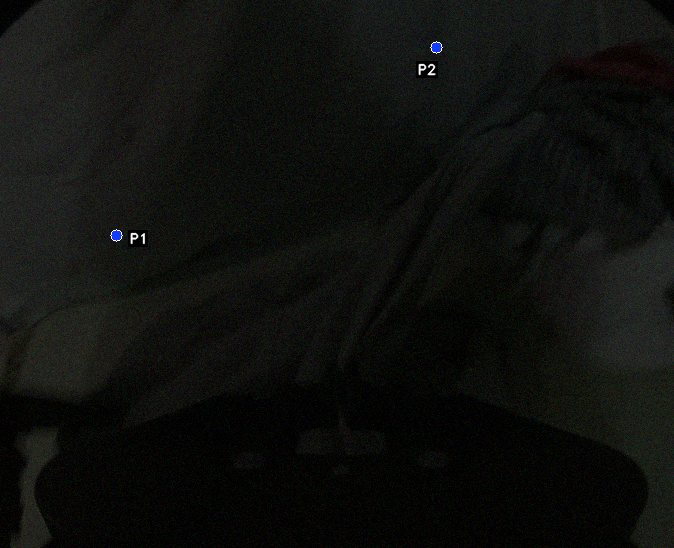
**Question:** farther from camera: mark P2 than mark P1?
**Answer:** no

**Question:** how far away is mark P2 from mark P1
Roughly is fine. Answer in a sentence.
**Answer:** The distance separating mark P1 and mark P2 is roughly 0.50 m.

